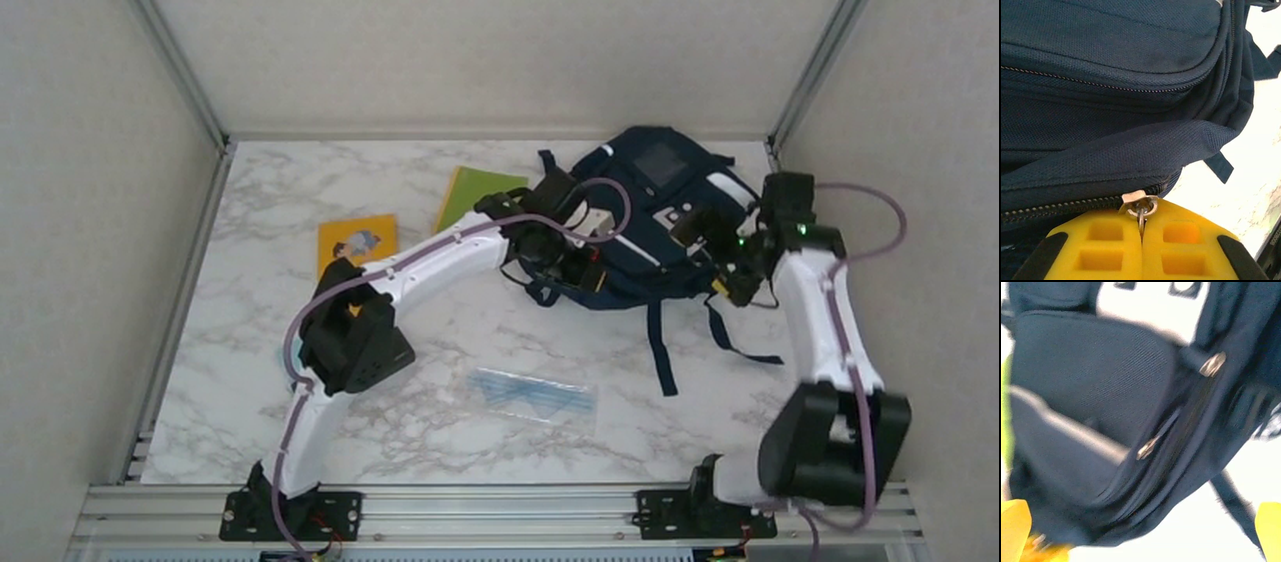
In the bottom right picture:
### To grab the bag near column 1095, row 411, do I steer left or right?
left

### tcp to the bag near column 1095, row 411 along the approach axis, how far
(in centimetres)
12.7

